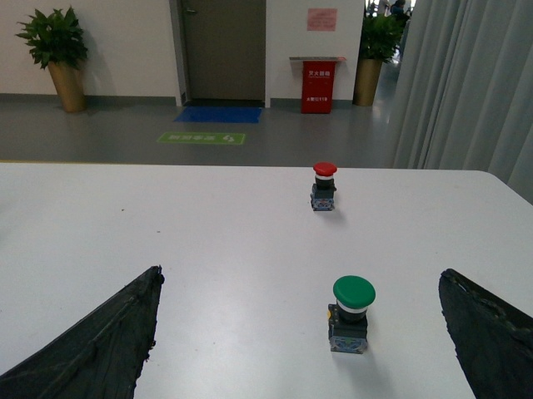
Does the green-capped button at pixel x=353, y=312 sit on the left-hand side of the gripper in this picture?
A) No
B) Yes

A

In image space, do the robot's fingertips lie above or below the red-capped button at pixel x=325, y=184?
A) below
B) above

A

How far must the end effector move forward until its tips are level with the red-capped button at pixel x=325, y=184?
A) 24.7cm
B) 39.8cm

B

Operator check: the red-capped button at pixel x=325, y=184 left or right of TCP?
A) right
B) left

A

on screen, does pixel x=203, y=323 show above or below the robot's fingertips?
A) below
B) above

A

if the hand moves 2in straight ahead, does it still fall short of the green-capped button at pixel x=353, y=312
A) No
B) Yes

B

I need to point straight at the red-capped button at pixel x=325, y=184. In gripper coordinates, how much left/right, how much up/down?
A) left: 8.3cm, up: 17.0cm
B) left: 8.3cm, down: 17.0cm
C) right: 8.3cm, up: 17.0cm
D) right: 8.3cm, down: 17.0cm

D

